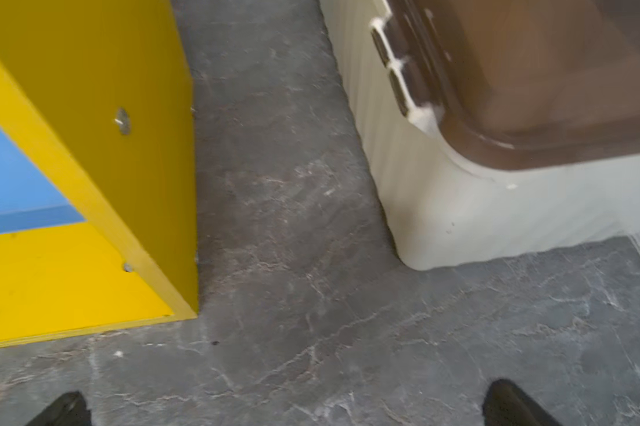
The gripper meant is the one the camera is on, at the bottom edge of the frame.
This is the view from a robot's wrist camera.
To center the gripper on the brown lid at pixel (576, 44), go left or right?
right
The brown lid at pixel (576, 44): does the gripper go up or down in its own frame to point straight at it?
up
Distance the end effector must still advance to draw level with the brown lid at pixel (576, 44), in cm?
5.7
